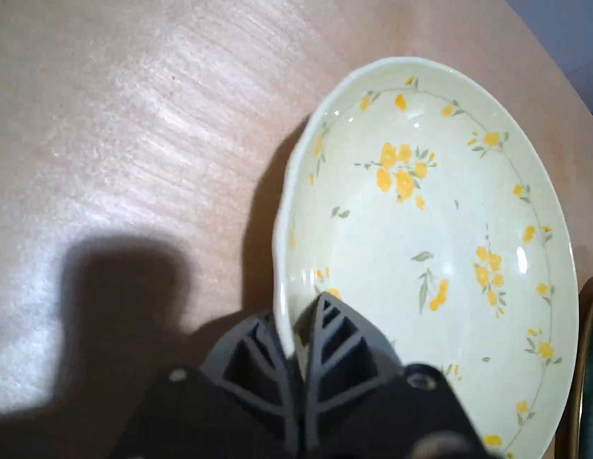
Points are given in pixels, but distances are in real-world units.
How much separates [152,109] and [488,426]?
192 millimetres

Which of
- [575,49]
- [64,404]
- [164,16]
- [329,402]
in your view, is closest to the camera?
[329,402]

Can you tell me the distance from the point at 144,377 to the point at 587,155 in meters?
0.423

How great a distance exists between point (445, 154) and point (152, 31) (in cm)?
14.1

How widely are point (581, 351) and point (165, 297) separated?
26.5cm

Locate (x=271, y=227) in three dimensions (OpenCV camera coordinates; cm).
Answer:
(-1.0, -0.1, 13.3)

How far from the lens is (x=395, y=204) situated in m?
0.153

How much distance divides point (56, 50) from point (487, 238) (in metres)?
0.207

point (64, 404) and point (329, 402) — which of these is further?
point (64, 404)

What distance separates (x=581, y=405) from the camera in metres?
0.195

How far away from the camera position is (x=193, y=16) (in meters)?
0.131

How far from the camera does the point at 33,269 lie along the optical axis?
9.4 cm

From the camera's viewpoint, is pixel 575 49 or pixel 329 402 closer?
pixel 329 402

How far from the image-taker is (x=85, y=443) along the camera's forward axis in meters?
0.092

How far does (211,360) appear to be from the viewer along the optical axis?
3.31 inches

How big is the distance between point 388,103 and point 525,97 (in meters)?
0.198

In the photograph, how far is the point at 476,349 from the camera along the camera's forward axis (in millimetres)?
162

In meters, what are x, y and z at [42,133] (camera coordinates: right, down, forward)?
(-0.080, -0.030, 0.100)

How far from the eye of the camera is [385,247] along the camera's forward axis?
0.148 m

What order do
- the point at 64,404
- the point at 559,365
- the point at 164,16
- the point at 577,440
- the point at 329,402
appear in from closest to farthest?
the point at 329,402, the point at 64,404, the point at 164,16, the point at 559,365, the point at 577,440

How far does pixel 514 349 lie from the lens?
0.167 meters

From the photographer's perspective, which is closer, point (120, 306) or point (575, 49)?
point (120, 306)

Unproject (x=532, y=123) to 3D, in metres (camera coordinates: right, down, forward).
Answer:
(0.192, -0.086, 0.257)
